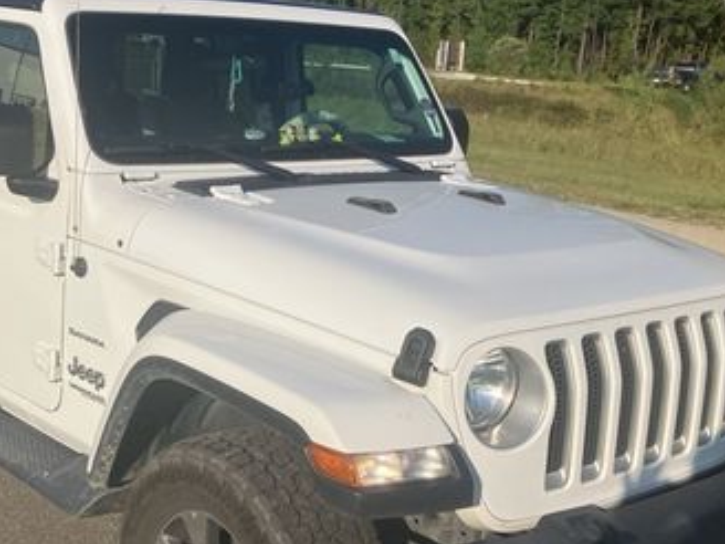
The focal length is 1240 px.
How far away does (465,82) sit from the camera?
45.2m

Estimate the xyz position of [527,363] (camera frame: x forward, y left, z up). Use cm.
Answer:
(292, -38, -22)

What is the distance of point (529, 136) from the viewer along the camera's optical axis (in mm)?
20704

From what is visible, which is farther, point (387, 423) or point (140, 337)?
point (140, 337)

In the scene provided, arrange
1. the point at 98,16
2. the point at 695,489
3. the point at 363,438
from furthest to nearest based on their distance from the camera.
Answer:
1. the point at 98,16
2. the point at 695,489
3. the point at 363,438

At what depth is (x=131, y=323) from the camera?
140 inches

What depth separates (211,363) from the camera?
118 inches

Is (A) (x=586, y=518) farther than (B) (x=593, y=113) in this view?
No

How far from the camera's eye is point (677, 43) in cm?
7967

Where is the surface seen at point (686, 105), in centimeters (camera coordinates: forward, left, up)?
(2242, -568, 292)

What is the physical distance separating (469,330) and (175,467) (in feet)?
2.58

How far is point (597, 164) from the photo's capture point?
1793 cm

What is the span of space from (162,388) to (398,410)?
81 cm

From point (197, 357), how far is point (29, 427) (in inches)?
51.1

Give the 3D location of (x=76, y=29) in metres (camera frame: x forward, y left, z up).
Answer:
(4.01, 0.93, 0.79)

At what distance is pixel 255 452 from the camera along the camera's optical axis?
289 centimetres

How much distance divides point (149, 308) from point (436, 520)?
1057 millimetres

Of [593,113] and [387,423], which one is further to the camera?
[593,113]

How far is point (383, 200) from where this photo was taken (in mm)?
3862

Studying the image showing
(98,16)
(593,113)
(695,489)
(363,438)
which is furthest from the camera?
(593,113)

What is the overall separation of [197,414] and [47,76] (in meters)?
1.33

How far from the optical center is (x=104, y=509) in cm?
351

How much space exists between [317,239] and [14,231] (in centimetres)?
124
